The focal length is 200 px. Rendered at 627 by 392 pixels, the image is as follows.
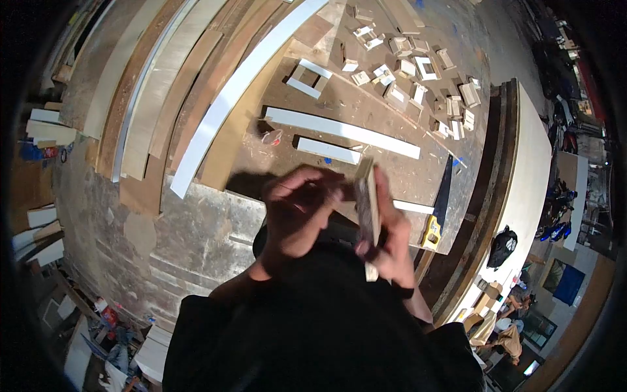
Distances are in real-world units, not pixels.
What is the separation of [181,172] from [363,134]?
597mm

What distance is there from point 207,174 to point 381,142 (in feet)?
1.887

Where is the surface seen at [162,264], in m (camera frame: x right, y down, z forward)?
(-1.205, 0.539, 1.151)

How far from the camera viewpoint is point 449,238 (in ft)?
2.498

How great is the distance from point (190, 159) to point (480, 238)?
62.28 inches

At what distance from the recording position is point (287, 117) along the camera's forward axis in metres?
0.579

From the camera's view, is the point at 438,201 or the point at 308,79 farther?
the point at 438,201

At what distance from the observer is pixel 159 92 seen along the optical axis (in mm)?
428

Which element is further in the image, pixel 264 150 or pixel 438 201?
pixel 438 201

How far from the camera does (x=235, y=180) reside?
58.7cm

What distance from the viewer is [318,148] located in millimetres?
605

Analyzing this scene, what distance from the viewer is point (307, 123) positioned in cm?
59.2

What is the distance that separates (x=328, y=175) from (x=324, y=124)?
1.424 feet

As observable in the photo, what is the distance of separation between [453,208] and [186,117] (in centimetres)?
107.7

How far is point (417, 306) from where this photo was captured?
30.4 centimetres

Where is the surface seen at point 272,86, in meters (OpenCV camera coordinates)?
(-0.143, -0.338, 0.556)

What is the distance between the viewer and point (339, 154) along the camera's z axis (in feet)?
2.033

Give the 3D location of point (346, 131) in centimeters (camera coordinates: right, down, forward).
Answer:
(9.2, -20.2, 61.8)

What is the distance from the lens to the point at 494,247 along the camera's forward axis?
0.883 metres

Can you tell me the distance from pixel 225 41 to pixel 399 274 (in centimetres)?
80.2
